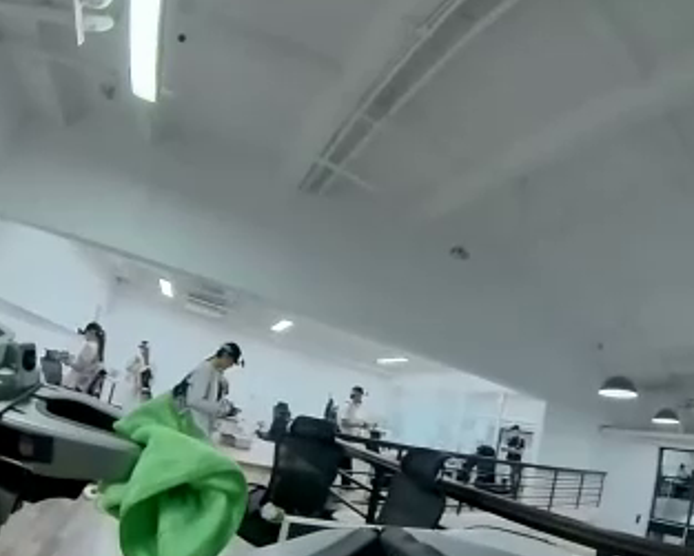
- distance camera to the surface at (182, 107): 122 inches.
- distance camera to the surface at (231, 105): 118 inches.
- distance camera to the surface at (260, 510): 71 inches.
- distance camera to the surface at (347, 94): 102 inches.
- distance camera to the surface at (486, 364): 170 inches.
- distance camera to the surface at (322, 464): 83 inches.
